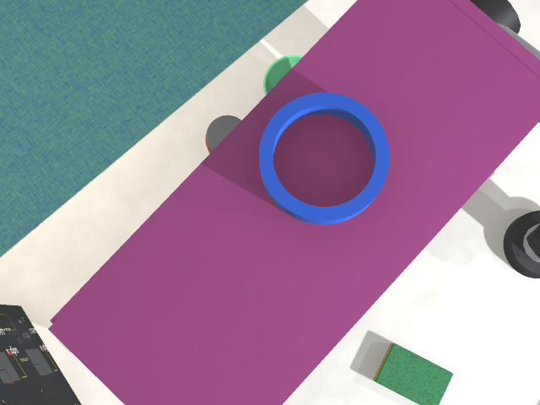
is the spot at (434, 104) nearer to camera compared to the sponge seen at (413, 376)
Reply YES or NO. -> YES.
Quick one: the spot at (340, 285) or the spot at (536, 276), which is farther out from the camera? -> The spot at (536, 276).
Quick one: depth of the spot at (435, 350)? -> 117.8 centimetres.
Which one is closer up, the spot at (214, 56) or the spot at (46, 355)? -> The spot at (46, 355).
Could you estimate how far the spot at (24, 315) is from the camera? -> 118.2 centimetres.
Please determine how far apart the spot at (24, 315) and the sponge seen at (413, 376) are. -> 56.2 centimetres.
